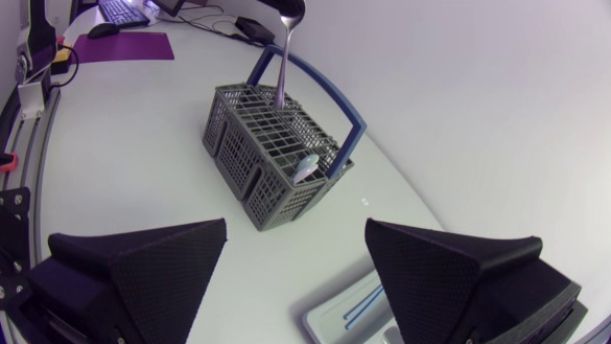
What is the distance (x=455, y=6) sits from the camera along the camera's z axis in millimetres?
473

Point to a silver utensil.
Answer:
[284, 63]

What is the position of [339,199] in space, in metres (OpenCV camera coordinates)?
(0.073, 0.058, 0.498)

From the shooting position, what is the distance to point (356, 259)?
1.329 ft

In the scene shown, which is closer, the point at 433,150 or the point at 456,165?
the point at 456,165

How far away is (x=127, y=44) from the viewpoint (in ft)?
1.650

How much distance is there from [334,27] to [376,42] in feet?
0.678

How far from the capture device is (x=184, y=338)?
2.47 inches

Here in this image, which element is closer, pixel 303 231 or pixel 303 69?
pixel 303 69

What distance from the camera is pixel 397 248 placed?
0.076 meters

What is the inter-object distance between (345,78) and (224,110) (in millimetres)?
609

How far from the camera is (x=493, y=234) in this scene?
1.721ft

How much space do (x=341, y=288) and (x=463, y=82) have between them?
61.8 centimetres

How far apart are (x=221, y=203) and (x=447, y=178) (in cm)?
61.8

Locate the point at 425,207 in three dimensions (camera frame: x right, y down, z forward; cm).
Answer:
(37.2, 11.2, 66.5)

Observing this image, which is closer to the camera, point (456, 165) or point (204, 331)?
point (204, 331)

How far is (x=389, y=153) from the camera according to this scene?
2.481ft

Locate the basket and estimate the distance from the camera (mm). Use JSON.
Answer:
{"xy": [272, 156], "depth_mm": 314}

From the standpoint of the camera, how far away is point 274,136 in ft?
1.099
